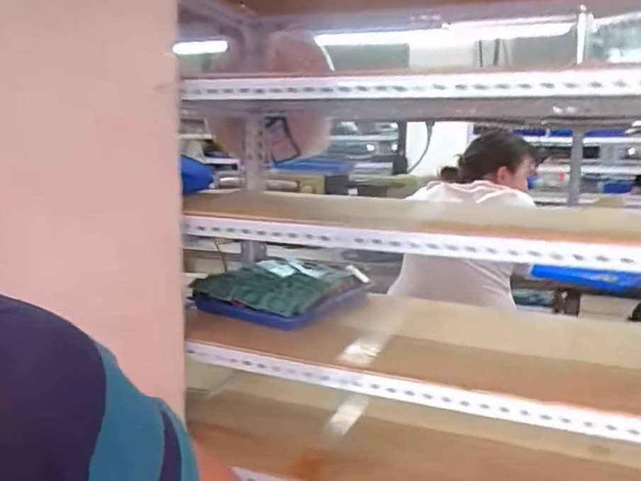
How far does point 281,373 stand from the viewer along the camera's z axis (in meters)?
0.861

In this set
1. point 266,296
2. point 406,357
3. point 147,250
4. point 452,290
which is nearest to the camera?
point 147,250

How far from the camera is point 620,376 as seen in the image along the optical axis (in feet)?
2.699

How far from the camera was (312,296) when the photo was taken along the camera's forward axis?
1.007 m

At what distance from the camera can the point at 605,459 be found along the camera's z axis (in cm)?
96.2

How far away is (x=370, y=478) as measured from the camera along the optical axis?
88.4 cm

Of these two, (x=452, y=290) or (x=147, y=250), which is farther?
(x=452, y=290)

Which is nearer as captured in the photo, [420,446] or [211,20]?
[420,446]

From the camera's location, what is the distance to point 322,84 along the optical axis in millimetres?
762

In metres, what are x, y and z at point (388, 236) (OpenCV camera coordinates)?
(0.093, -0.005, 0.770)

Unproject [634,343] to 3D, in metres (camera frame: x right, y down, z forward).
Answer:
(0.550, 0.180, 0.996)

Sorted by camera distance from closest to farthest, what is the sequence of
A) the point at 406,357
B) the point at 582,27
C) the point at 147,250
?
the point at 147,250 < the point at 406,357 < the point at 582,27

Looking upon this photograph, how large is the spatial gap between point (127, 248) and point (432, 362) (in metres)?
0.471

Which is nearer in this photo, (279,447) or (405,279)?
(279,447)

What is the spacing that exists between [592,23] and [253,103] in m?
1.926

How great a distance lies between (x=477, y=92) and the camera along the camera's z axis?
0.700 metres

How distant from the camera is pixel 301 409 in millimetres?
1160

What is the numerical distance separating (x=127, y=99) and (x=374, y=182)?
6.238 ft

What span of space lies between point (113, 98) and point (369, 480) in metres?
0.669

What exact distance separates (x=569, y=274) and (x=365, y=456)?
125.3 cm

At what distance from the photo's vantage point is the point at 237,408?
105.1cm

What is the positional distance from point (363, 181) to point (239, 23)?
1.434m

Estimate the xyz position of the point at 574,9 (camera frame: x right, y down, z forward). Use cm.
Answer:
(107.2, -97.4, 239.6)
